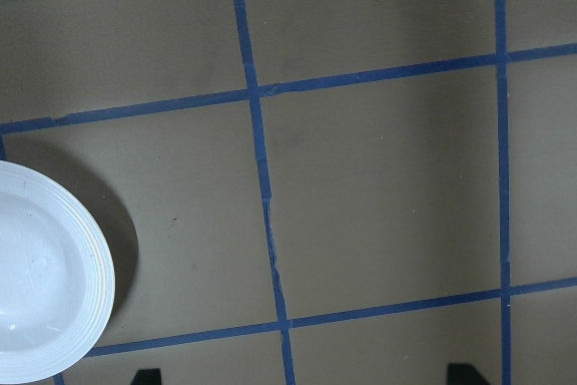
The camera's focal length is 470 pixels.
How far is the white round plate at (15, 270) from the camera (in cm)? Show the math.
True size ≈ 21.2 cm
Edge pixels: (29, 168), (29, 382)
Size in the image = 382 − 168 = 214 px
Depth = focal length × true size ÷ size in the image = 470 × 21.2 ÷ 214 = 46.6 cm
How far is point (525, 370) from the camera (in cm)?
51.7
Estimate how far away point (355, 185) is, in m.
0.463
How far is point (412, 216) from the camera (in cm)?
47.2
